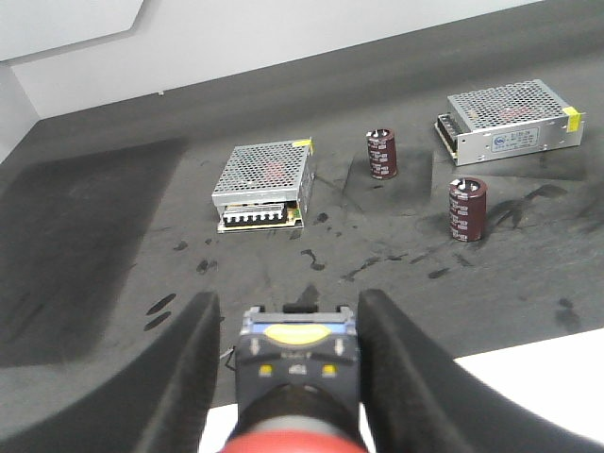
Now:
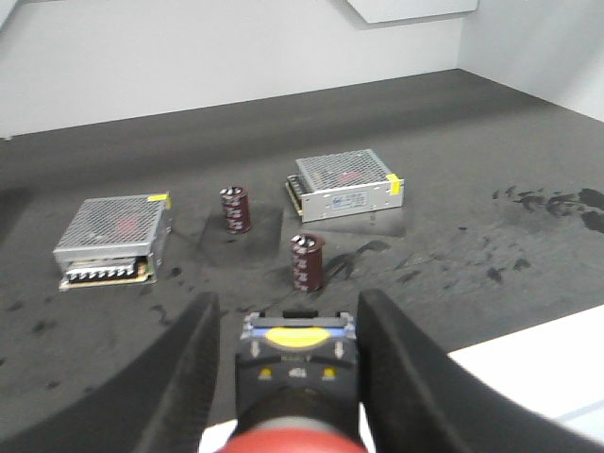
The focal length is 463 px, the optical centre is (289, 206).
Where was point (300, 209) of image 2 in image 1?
[454, 152]
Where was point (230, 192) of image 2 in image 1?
[376, 134]
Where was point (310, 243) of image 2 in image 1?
[473, 188]
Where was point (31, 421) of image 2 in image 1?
hidden
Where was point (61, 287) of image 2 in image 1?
[220, 229]
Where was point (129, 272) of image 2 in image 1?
[279, 216]
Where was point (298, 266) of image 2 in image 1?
[458, 213]
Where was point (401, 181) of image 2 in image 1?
[582, 115]
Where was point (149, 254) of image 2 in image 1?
[297, 199]
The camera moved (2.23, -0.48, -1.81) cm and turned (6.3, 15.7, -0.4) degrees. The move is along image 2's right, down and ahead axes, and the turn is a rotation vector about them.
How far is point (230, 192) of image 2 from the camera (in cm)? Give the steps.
Same point in image 1: (376, 134)
Lens distortion: small
Corrected for the turn = (376, 134) rotated by (-6.3, -15.7, 0.4) degrees = (248, 187)
Shift in x = 248 - 230 = 18 px
Pixels from centre = 248 - 289 = -41 px
Depth = (focal length * move right - pixels from centre * move ahead) / shift = (463 * 2.23 - (-41) * (-1.81)) / 18 = (1032.49 - 74.21) / 18 = 958.28 / 18 = 53.2 cm
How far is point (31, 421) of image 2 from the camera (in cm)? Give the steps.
Same point in image 1: hidden, so can't triangulate
Estimated depth ~ 35.6 cm
